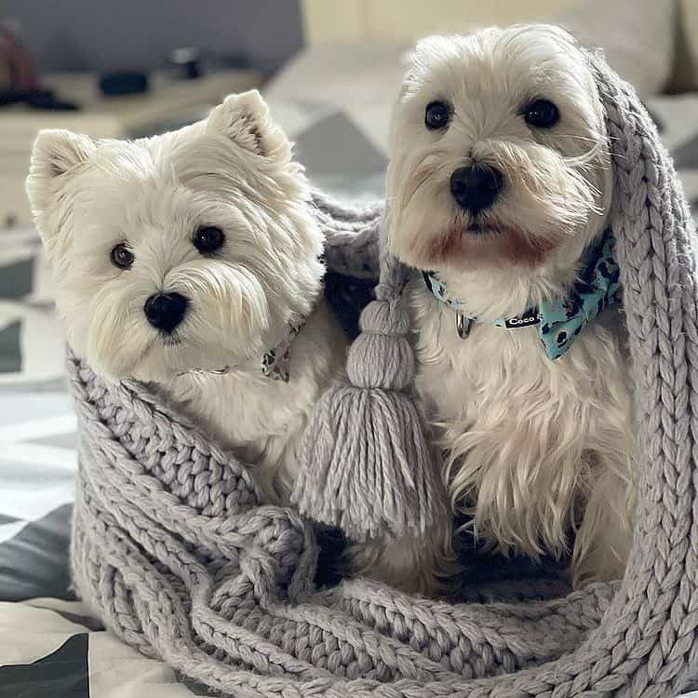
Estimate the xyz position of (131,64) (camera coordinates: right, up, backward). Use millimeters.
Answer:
(-784, 1026, -3518)

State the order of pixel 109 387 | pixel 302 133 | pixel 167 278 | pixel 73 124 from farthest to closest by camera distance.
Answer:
pixel 73 124 → pixel 302 133 → pixel 109 387 → pixel 167 278

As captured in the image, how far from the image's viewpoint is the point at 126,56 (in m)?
3.52

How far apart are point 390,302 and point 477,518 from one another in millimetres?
278

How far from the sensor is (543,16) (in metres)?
2.58

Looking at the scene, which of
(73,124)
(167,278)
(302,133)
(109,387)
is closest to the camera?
(167,278)

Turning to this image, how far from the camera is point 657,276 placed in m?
0.95

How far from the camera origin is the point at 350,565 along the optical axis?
3.76ft

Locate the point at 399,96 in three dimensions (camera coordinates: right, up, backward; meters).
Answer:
(0.05, 0.27, -1.04)

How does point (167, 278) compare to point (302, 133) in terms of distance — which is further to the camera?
point (302, 133)

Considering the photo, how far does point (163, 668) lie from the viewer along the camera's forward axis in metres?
1.03

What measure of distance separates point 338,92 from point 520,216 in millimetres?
1719

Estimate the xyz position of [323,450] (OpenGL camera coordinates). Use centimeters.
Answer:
(-3, -11, -104)

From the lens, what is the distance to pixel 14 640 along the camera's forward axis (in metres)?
1.08

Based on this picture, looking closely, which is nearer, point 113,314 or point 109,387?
point 113,314

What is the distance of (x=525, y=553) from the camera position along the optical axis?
3.81 ft

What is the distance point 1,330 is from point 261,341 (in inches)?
44.6

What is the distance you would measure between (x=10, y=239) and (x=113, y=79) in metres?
0.95

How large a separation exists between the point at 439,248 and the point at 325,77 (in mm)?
1823

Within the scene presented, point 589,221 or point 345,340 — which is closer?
point 589,221

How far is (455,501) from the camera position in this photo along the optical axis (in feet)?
3.73

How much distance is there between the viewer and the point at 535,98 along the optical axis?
949 millimetres

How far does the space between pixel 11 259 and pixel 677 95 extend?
165cm
